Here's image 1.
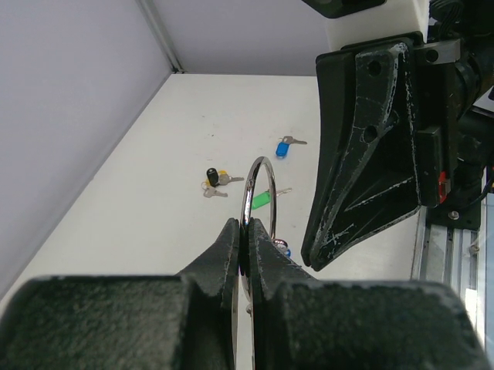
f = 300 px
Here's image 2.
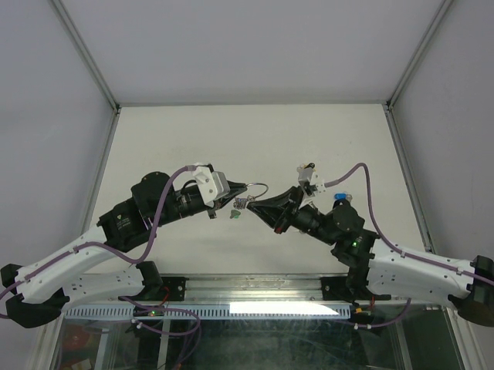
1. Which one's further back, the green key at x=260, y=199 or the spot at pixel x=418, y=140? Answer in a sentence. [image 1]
It would be the green key at x=260, y=199.
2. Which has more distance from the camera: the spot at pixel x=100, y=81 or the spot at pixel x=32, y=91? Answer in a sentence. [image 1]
I think the spot at pixel x=100, y=81.
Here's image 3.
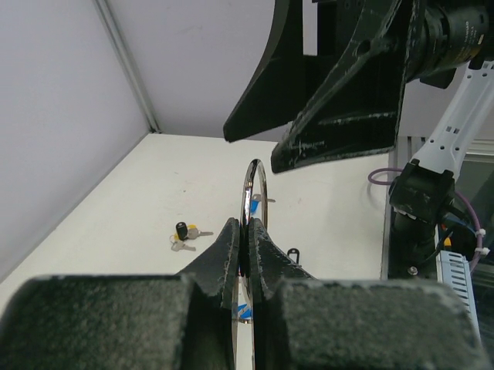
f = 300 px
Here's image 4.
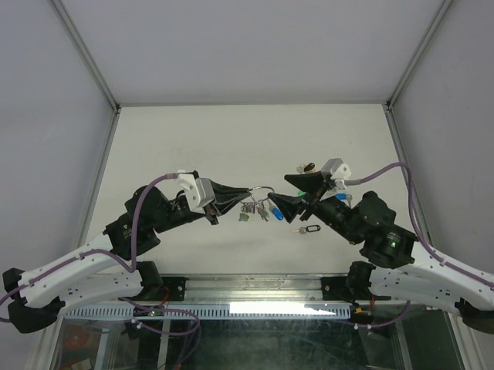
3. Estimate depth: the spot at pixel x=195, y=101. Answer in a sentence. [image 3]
Its depth is about 887 mm.
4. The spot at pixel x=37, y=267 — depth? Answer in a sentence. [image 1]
It's about 622 mm away.
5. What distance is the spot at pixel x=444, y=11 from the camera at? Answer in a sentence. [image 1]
I'd estimate 191 mm.
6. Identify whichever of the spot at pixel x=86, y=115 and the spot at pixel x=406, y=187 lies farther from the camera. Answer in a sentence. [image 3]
My answer is the spot at pixel x=86, y=115.
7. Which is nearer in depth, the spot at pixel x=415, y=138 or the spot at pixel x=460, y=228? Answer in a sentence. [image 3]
The spot at pixel x=460, y=228 is in front.
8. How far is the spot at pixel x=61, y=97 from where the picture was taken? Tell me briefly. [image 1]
665 mm from the camera.
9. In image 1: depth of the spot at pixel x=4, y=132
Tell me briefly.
Approximately 579 mm.
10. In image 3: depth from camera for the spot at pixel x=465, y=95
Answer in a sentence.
It's roughly 409 mm from the lens.
